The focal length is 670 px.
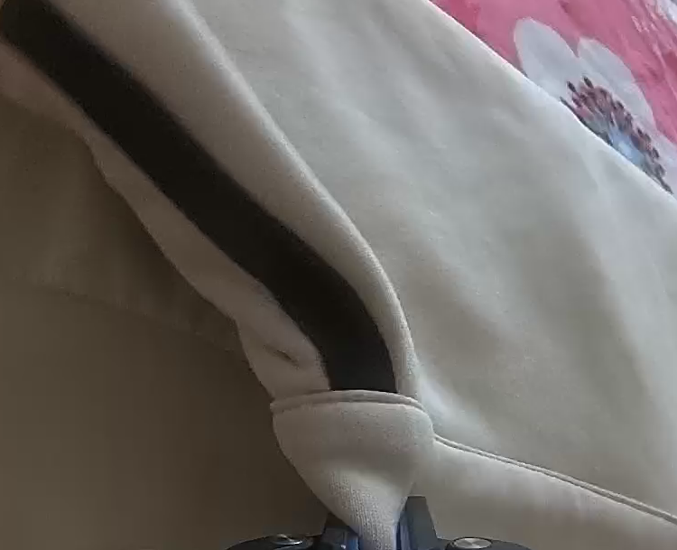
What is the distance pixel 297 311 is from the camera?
0.454 feet

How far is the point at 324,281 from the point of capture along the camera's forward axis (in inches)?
5.44

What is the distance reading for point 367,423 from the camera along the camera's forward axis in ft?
0.432

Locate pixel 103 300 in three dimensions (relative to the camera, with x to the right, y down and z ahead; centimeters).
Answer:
(-6.0, 0.5, 16.6)

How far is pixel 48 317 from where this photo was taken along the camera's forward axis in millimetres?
159

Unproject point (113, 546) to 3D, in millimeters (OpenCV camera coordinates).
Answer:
(-57, 66, 151)

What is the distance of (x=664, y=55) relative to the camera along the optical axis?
23.61 inches

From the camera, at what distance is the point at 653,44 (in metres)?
0.591

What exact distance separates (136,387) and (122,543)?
4.0cm

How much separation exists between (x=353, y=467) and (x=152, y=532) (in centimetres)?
6.3

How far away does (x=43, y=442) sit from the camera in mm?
151

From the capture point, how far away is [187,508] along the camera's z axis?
16.3 cm

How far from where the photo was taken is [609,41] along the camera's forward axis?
518 mm

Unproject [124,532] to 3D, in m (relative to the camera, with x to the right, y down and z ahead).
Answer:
(-0.054, 0.063, 0.153)

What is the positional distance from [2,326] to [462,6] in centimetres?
33.2
